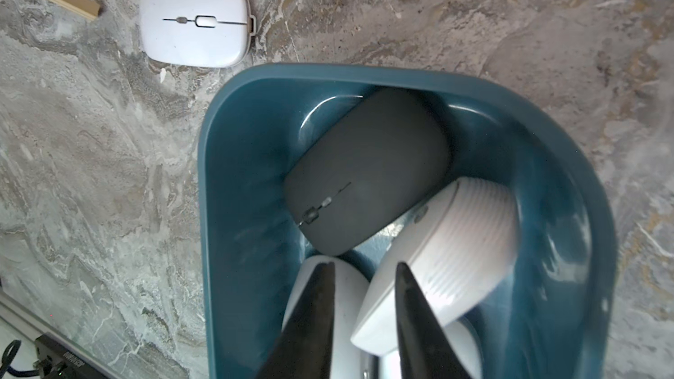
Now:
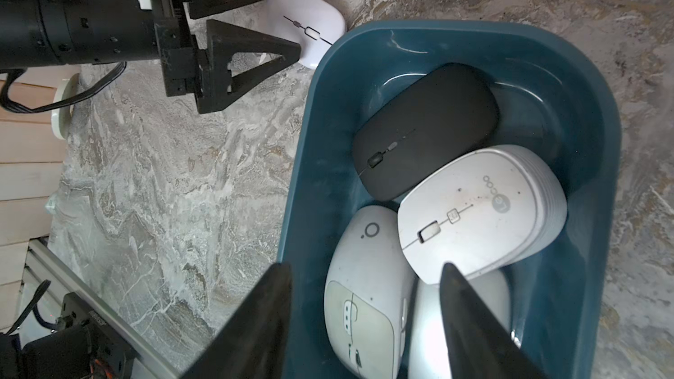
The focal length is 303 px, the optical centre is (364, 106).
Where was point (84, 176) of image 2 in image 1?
[13, 219]
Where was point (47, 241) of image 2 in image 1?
[1, 284]
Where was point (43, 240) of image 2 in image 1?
out of view
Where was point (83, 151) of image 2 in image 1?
[1, 192]
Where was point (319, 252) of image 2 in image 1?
[267, 319]
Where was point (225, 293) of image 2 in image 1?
[190, 336]
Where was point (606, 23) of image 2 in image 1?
[584, 11]
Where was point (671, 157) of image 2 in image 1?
[664, 189]
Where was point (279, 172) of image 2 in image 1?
hidden
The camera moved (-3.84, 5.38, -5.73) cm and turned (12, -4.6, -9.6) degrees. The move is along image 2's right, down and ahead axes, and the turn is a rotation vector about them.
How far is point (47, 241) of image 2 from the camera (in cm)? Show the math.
Match in image 1: (1, 284)
Lens distortion: small, but non-square pixels can throw off triangulation
Estimated depth ~ 56.8 cm
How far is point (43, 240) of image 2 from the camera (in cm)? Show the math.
Match in image 1: out of view, so can't triangulate
Estimated depth ~ 57.6 cm
